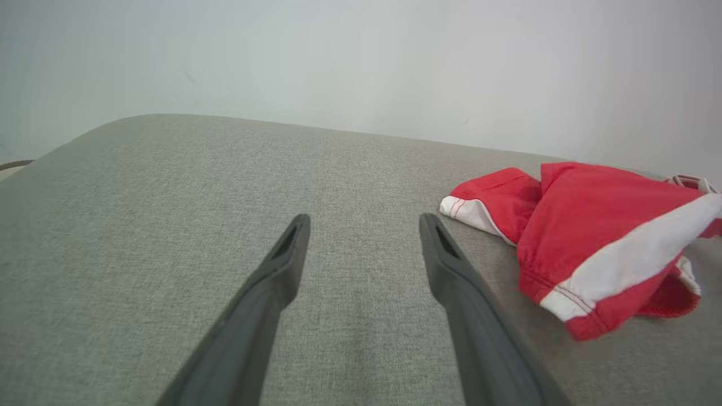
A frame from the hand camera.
closest between pixel (154, 310) and pixel (605, 339): Pixel (154, 310).
pixel (364, 47) depth value: 20.1 inches.
nearer item, pixel (561, 373) vs pixel (218, 185): Pixel (561, 373).
pixel (99, 248) distance from viewpoint: 7.1 inches.
